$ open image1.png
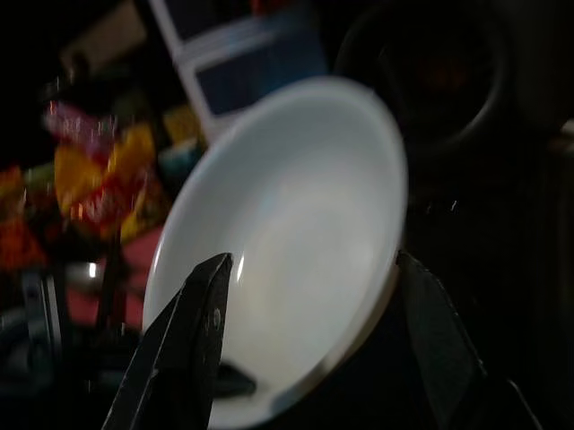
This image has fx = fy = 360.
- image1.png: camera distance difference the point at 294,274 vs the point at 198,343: 11.2 cm
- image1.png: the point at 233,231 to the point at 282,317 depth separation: 4.3 cm
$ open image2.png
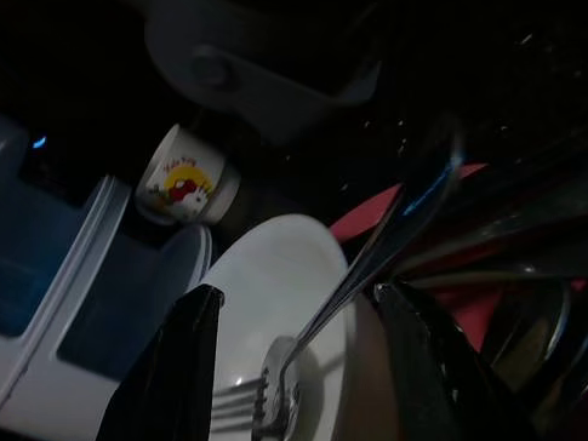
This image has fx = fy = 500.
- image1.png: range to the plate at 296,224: 19.7 cm
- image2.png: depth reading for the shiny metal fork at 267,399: 18.9 cm
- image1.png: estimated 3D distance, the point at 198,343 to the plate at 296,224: 12.7 cm
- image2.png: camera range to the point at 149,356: 8.1 cm
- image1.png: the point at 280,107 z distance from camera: 21.1 cm
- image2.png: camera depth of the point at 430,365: 8.0 cm
